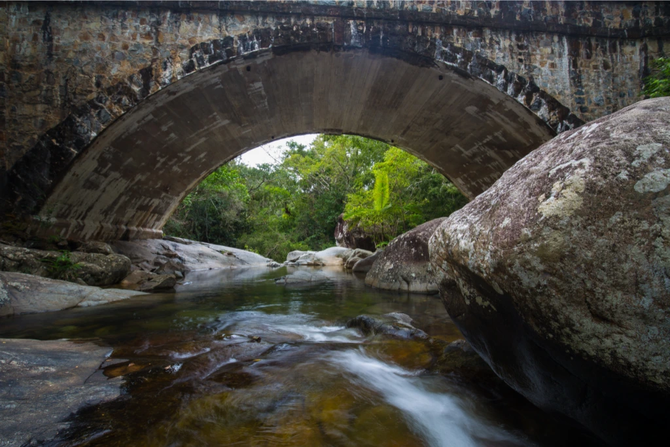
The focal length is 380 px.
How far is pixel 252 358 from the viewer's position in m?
3.15

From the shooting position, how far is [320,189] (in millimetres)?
27609

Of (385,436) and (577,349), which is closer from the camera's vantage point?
(577,349)

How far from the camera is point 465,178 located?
10.7m

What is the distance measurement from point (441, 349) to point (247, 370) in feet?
5.35

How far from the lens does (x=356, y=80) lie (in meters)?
7.99

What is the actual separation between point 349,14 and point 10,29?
634 centimetres

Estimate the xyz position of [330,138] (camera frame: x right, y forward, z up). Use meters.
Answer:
(-0.34, 25.95, 5.88)

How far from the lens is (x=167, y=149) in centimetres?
876

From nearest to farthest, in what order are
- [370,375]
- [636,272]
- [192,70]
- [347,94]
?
[636,272] < [370,375] < [192,70] < [347,94]

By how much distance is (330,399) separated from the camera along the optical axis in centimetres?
238

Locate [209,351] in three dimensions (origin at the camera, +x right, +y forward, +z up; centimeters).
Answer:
(-110, 327, -111)

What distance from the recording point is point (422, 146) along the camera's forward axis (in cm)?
1021

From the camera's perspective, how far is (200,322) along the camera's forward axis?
15.0ft

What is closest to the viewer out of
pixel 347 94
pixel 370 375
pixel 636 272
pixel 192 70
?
pixel 636 272

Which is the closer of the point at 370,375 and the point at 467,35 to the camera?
the point at 370,375

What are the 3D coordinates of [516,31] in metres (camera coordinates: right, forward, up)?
(3.76, 7.77, 3.97)

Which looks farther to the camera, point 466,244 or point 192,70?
point 192,70

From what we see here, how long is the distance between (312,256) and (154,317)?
14.5 meters

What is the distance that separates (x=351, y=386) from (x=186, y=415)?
3.54ft

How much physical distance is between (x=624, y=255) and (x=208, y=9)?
785cm

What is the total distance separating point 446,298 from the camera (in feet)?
7.93

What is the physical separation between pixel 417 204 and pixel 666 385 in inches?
510
